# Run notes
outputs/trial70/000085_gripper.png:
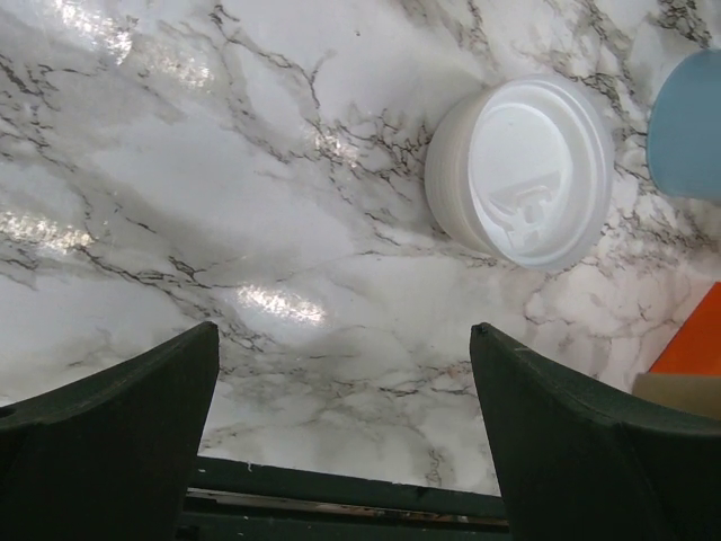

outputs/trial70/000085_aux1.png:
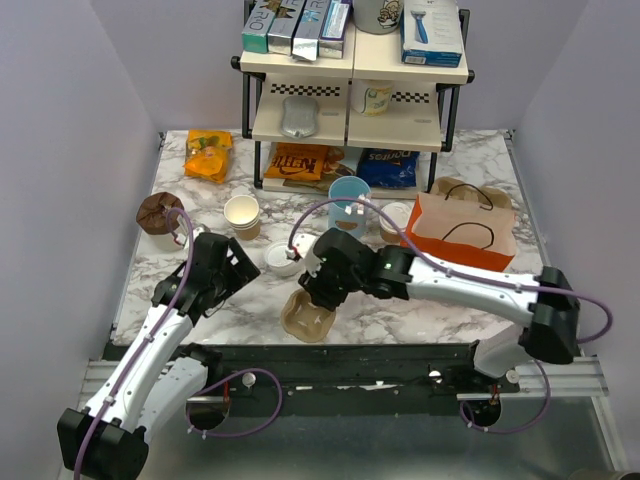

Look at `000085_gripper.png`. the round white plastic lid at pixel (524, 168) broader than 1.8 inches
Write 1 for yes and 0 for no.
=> 1
